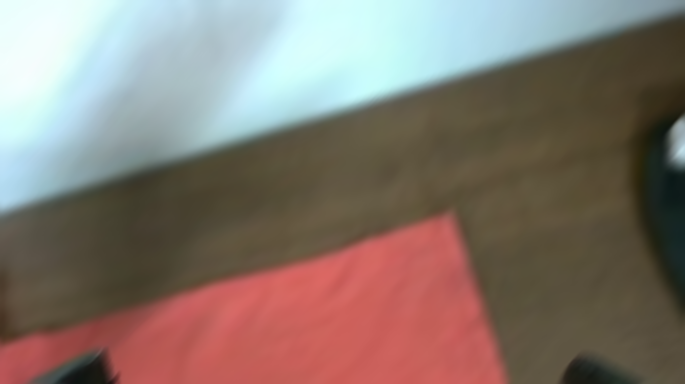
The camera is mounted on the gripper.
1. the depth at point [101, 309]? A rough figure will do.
16 in
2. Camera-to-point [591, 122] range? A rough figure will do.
14 in
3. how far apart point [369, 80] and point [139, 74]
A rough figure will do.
7 in
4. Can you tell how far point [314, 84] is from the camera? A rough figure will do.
16 in
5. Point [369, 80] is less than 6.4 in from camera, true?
No
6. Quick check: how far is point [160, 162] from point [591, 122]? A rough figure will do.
15 in
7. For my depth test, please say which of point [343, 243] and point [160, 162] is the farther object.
Point [160, 162]
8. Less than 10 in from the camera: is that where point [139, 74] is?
No
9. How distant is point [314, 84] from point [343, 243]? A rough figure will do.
5 in
